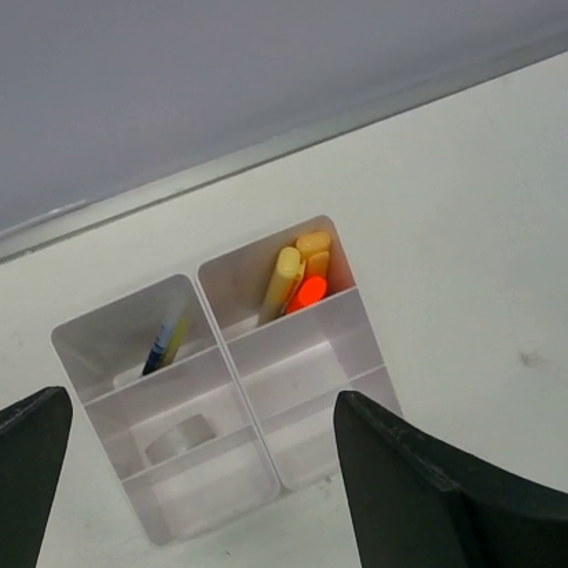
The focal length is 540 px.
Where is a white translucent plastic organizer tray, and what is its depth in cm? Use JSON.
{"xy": [264, 384], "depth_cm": 44.3}
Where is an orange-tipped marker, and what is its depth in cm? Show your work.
Pixel: (314, 288)
Edges: (290, 301), (327, 283)
Size in pixels = √((327 − 290)² + (301 − 283)²) = 41 px
Physical size ≈ 2.7 cm
Distance = focal length × physical size ÷ size in pixels = 540 × 2.7 ÷ 41 = 35.6 cm
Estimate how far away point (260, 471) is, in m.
0.423
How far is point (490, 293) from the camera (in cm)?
45.5
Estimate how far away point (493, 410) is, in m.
0.428
